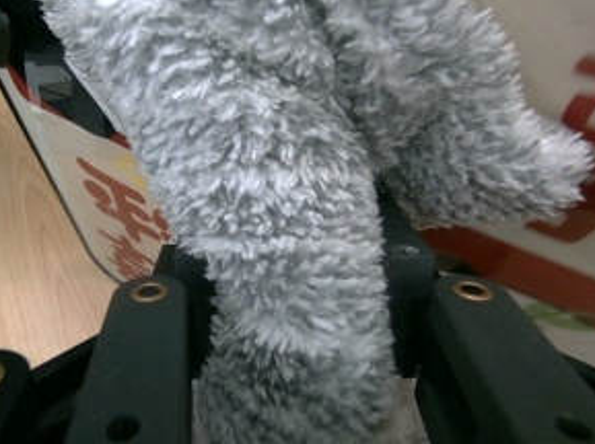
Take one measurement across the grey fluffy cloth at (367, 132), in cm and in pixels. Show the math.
Real size ≈ 6.2 cm
Edges: (165, 211), (515, 76)
Apparent size = sqrt((515 - 165)^2 + (211 - 76)^2) = 375 px
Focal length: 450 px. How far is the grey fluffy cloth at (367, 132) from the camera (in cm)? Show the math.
Distance from the camera = focal length * real size / apparent size = 450 * 6.2 / 375 = 7.4 cm
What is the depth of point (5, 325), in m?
0.313
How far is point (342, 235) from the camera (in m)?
0.073
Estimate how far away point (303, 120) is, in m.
0.072
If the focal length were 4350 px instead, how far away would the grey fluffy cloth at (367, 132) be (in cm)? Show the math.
Distance from the camera = focal length * real size / apparent size = 4350 * 6.2 / 375 = 71.9 cm
